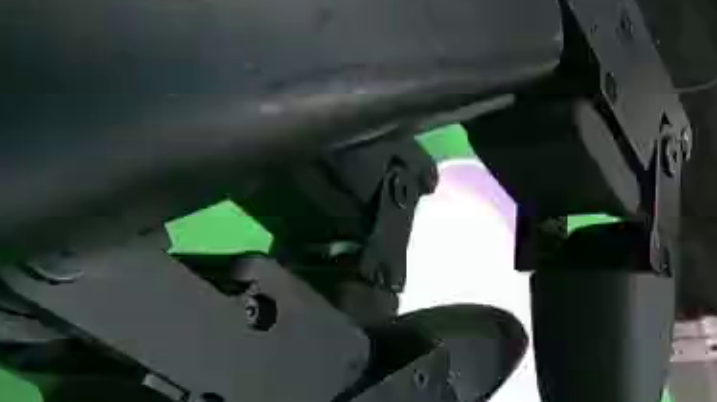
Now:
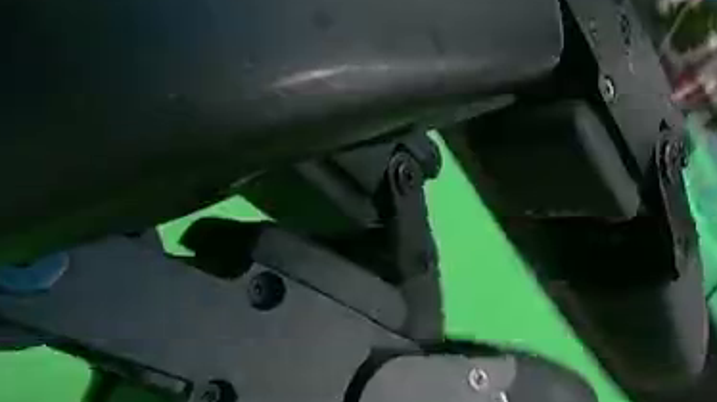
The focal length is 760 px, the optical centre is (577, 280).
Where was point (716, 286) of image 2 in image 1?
out of view
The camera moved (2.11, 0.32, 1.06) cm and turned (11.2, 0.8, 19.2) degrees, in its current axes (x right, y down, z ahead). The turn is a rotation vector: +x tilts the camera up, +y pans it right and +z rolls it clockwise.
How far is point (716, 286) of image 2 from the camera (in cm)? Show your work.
In image 1: out of view, so can't triangulate
Estimated depth ≈ 109.7 cm
